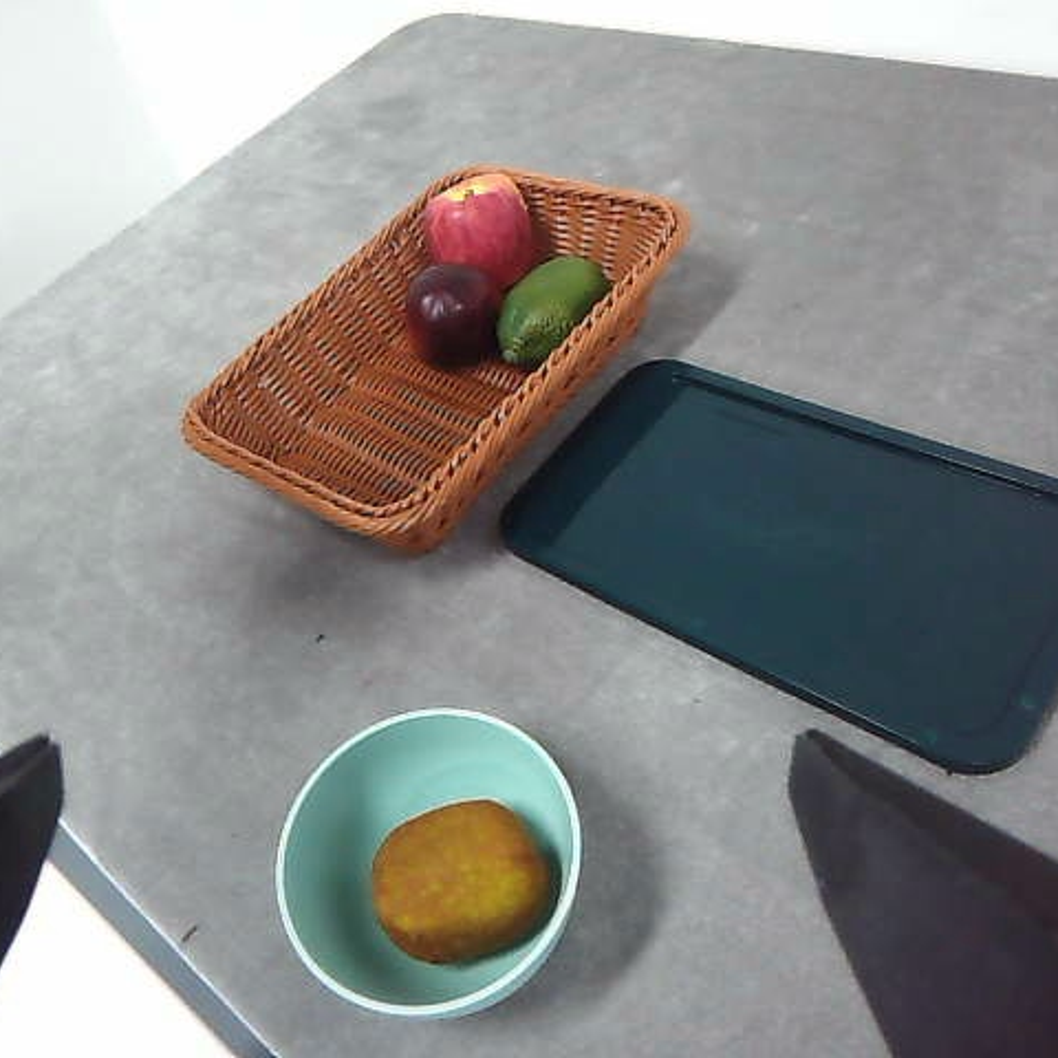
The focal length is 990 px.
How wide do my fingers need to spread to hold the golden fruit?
7.0 cm
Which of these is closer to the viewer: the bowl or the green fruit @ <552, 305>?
The bowl
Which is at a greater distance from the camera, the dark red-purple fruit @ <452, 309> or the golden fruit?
The dark red-purple fruit
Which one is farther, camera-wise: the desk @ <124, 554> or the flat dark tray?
The desk
